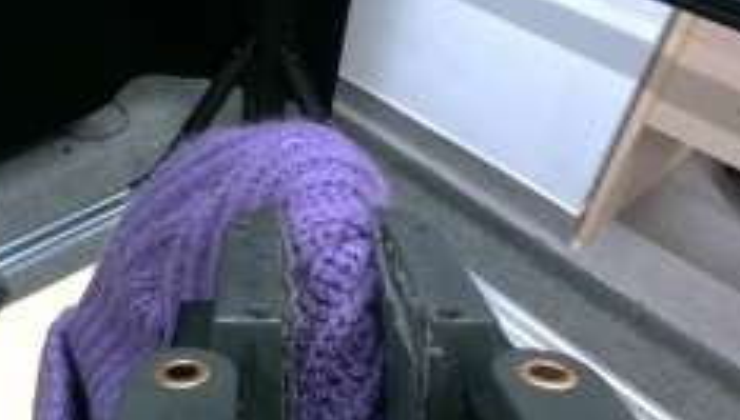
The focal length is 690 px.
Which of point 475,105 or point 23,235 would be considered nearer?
point 23,235

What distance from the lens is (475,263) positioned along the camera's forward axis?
151.0 centimetres

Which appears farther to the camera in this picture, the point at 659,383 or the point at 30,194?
the point at 30,194

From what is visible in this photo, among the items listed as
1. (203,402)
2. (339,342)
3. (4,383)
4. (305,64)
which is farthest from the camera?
(305,64)

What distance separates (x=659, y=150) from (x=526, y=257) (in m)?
0.383

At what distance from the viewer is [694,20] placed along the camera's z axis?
4.169ft

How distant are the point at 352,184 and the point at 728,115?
4.416ft

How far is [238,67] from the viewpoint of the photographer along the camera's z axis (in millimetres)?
1531

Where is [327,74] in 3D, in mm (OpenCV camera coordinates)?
(-101, -305, 1551)

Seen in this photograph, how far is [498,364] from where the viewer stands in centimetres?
7.3

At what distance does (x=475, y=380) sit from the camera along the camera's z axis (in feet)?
0.257

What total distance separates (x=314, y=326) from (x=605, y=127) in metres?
1.438

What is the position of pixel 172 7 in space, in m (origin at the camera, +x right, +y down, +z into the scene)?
(-0.480, -0.491, 1.621)

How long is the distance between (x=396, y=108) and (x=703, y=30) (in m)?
0.716

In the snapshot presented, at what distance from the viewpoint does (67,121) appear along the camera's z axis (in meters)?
1.559

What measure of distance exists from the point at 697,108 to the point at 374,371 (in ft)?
4.555

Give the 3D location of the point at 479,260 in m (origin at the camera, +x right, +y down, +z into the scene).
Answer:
(0.226, 0.109, 1.522)

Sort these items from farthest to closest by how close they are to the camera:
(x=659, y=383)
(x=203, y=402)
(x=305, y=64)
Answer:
(x=305, y=64), (x=659, y=383), (x=203, y=402)

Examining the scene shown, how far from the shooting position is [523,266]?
4.998 ft

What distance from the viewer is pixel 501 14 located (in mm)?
1473

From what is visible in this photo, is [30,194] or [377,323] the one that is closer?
[377,323]

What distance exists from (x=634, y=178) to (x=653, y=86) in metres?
0.294

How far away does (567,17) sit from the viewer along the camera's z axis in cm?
138.5
